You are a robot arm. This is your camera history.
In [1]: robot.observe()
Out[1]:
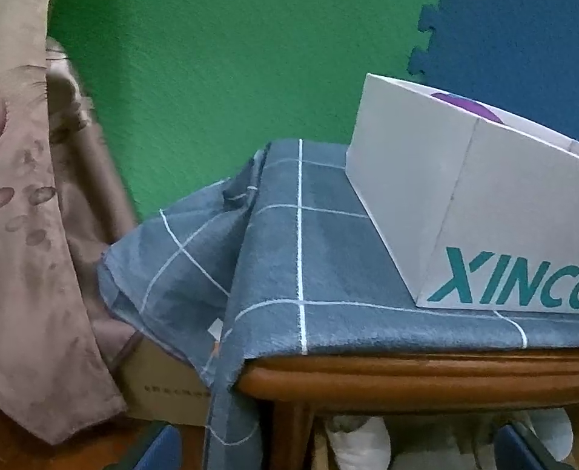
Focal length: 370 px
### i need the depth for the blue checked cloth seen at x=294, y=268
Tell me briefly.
22.3 cm.

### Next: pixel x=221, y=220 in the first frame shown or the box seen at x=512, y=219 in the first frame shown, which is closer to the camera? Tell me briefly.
The box seen at x=512, y=219 in the first frame shown is in front.

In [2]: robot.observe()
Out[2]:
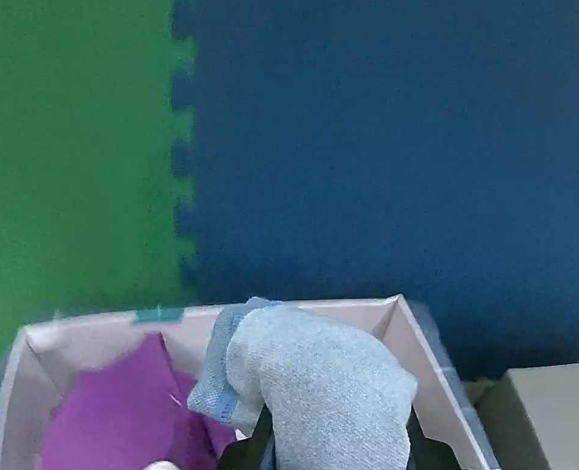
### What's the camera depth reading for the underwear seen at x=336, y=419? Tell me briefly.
Its depth is about 8.4 cm.

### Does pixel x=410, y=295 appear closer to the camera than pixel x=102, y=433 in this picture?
no

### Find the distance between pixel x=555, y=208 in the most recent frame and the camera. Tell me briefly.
Roughly 39.4 cm from the viewpoint.

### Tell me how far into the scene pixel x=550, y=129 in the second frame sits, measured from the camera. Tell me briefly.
It's 33.3 cm away.

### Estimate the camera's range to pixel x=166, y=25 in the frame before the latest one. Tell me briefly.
Its depth is about 51.0 cm.

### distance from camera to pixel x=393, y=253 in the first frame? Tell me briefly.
Looks like 24.3 cm.

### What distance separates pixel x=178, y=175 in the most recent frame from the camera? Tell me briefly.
I'd estimate 37.9 cm.

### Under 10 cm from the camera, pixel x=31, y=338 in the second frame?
no

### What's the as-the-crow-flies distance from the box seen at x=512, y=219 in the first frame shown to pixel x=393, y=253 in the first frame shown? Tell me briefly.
That's roughly 8.6 cm.

